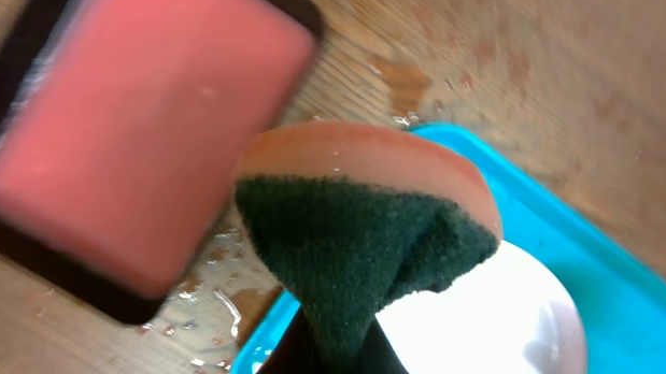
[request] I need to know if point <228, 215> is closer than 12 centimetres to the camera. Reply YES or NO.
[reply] NO
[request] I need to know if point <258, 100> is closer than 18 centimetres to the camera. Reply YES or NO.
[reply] NO
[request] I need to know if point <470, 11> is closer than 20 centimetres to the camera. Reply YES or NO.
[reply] NO
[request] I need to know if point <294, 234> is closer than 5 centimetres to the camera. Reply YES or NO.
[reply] NO
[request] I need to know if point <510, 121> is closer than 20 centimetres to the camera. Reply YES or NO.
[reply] NO
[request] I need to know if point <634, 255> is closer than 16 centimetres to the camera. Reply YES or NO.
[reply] NO
